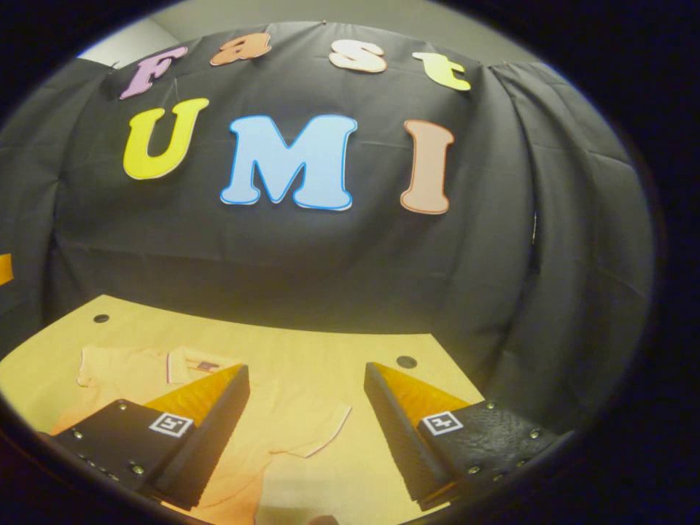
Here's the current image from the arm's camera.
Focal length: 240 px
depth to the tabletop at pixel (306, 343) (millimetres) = 537
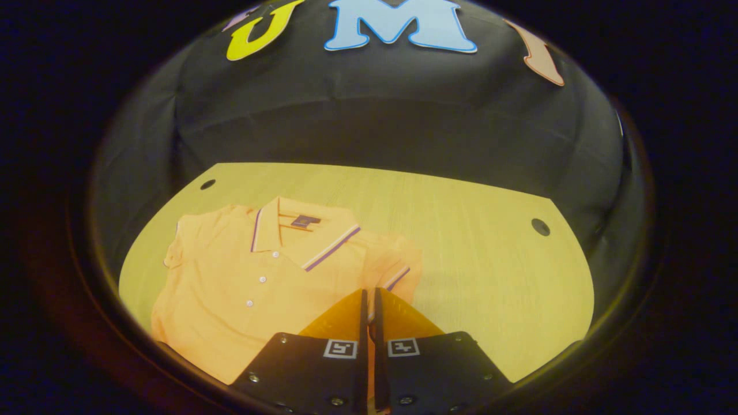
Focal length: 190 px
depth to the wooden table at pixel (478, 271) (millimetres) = 206
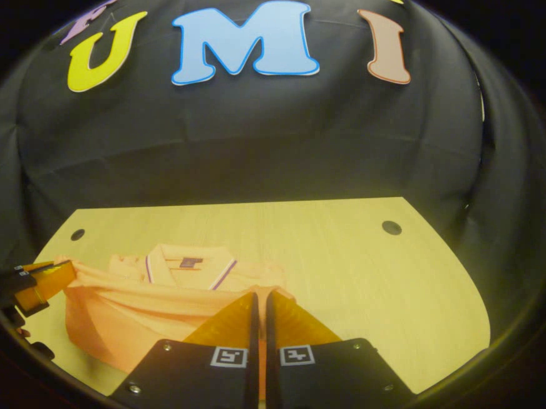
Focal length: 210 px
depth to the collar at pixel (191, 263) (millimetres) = 325
